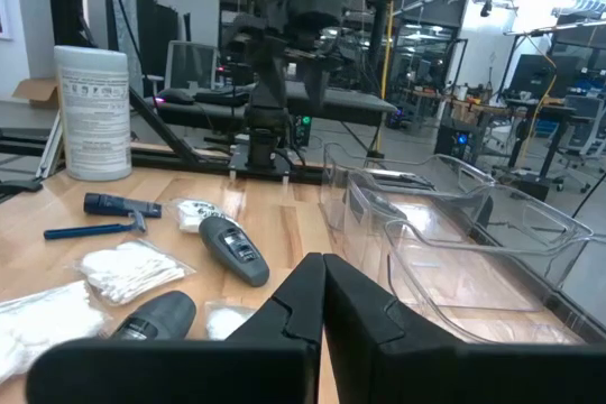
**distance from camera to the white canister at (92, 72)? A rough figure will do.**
The depth is 0.56 m.

